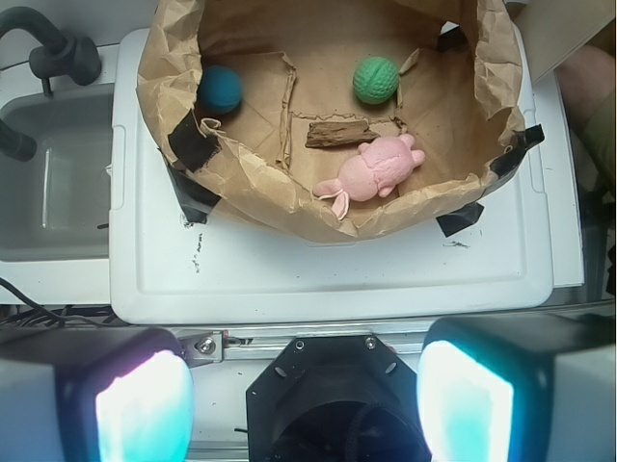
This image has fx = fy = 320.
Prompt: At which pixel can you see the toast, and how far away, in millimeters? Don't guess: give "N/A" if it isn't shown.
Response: N/A

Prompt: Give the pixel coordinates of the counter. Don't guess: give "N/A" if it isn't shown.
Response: (328,279)

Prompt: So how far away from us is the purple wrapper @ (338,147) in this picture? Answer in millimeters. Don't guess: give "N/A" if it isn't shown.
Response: N/A

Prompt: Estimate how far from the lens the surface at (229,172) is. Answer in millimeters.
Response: 181 millimetres

